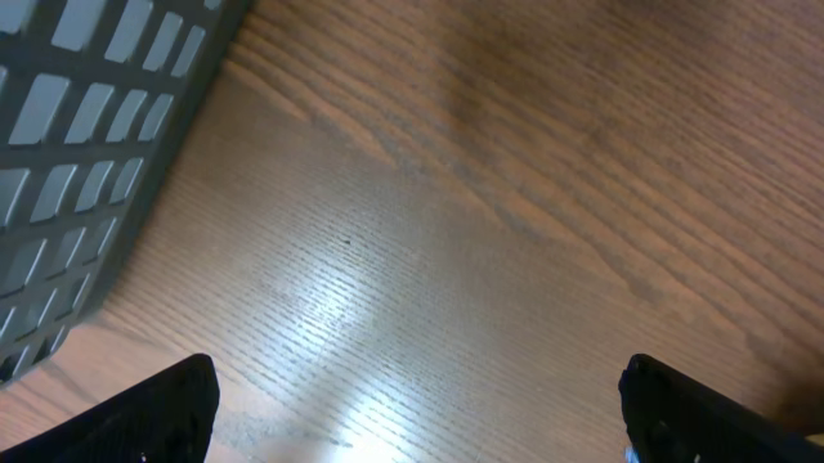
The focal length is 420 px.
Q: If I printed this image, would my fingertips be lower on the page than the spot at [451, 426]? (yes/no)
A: no
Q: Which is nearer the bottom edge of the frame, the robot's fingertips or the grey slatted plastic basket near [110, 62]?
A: the robot's fingertips
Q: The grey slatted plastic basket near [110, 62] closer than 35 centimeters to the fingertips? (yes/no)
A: yes
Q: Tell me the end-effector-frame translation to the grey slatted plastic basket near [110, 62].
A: left by 11.3 centimeters; up by 6.1 centimeters; forward by 9.5 centimeters
